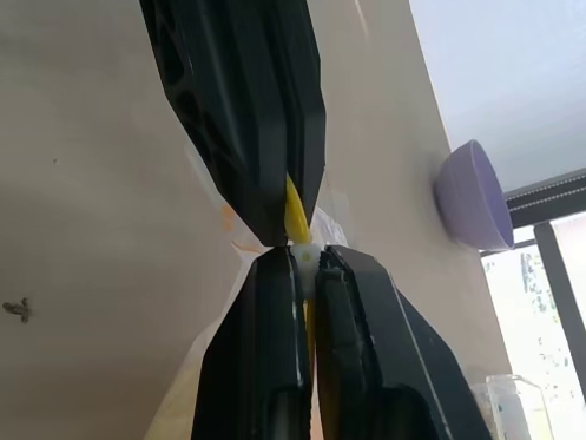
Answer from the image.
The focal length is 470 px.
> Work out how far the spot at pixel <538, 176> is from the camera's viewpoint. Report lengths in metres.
0.821 metres
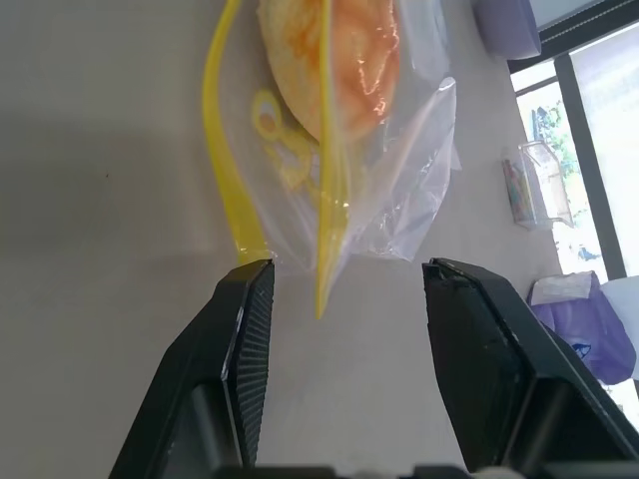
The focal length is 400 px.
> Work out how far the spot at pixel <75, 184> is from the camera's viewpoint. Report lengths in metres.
0.098 metres
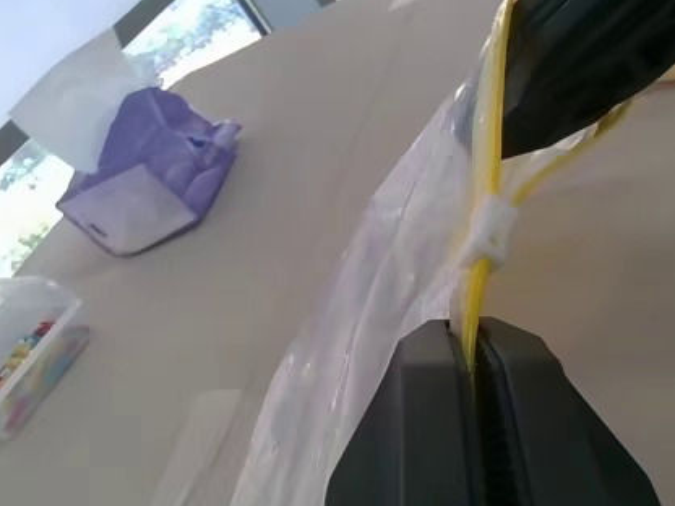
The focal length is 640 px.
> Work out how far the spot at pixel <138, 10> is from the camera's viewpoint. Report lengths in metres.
0.940 metres
